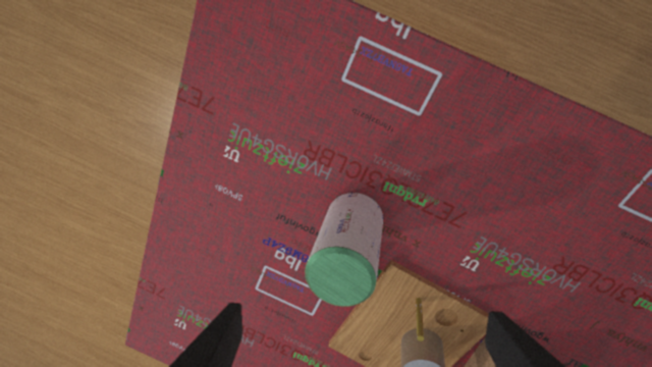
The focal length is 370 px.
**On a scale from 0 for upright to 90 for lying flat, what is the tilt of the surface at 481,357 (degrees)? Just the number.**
0

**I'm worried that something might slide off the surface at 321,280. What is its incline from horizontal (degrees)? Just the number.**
0

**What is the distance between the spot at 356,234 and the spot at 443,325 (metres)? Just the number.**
0.22

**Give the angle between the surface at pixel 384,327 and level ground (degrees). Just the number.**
0

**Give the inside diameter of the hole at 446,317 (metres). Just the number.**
0.03

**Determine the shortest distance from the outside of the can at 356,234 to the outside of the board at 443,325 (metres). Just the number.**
0.04

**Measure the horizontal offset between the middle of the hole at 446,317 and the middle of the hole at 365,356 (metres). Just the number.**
0.13

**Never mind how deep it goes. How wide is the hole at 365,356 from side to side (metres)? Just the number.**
0.02

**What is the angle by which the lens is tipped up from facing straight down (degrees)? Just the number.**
26

